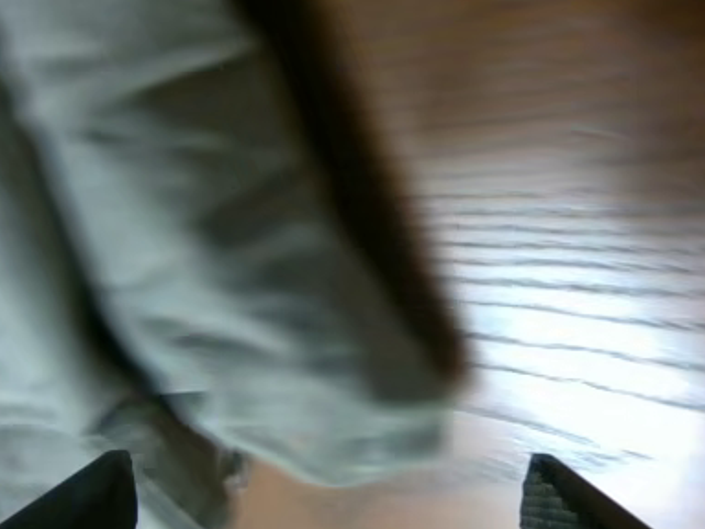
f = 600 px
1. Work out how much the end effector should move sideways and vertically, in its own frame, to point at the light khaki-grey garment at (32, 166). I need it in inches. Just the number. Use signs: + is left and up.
(+3.0, +1.4)
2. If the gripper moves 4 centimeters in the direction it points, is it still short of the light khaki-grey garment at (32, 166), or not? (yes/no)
yes
